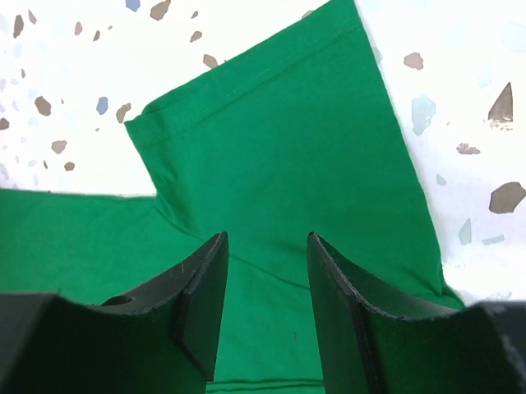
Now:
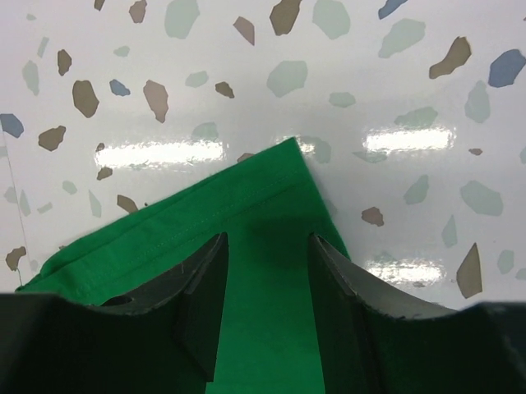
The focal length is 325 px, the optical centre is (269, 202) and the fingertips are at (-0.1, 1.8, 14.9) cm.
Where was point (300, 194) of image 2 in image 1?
[352, 41]
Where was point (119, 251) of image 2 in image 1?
[200, 98]
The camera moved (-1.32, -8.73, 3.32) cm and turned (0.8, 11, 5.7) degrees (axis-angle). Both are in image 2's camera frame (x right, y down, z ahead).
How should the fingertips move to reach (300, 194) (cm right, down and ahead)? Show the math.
In image 1: (352, 41)
Lens distortion: small
Corrected for the turn = (352, 41) rotated by (-0.8, -11, -5.7) degrees = (272, 46)
Shift in y = 46 - 194 = -148 px
Pixels from centre = 46 - 202 = -156 px
Depth = (focal length * move down - pixels from centre * move ahead) / shift = (325 * (-8.73) - (-156) * 3.32) / (-148) = (-2837.25 - (-517.92)) / (-148) = -2319.33 / (-148) = 15.7 cm
Right of the camera = (x - centre x) * depth / focal length = (300 - 269) * 15.7 / 325 = 1.5 cm
Down from the camera = (y - centre y) * depth / focal length = (194 - 202) * 15.7 / 325 = -0.4 cm
From the fingertips = (right, down, depth) - fingertips = (1.5, -0.4, 15.7) - (-0.1, 1.8, 14.9) = (1.6, -2.2, 0.8) cm
If I closed now, would that point be between the fingertips? no
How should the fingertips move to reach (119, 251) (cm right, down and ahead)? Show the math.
In image 1: (200, 98)
Lens distortion: small
Corrected for the turn = (200, 98) rotated by (-0.8, -11, -5.7) degrees = (121, 107)
Shift in y = 107 - 251 = -144 px
Pixels from centre = 107 - 202 = -95 px
Depth = (focal length * move down - pixels from centre * move ahead) / shift = (325 * (-8.73) - (-95) * 3.32) / (-144) = (-2837.25 - (-315.4)) / (-144) = -2521.85 / (-144) = 17.5 cm
Right of the camera = (x - centre x) * depth / focal length = (119 - 269) * 17.5 / 325 = -8.1 cm
Down from the camera = (y - centre y) * depth / focal length = (251 - 202) * 17.5 / 325 = 2.6 cm
From the fingertips = (right, down, depth) - fingertips = (-8.1, 2.6, 17.5) - (-0.1, 1.8, 14.9) = (-8.0, 0.8, 2.6) cm
If I closed now, would that point be between the fingertips? no
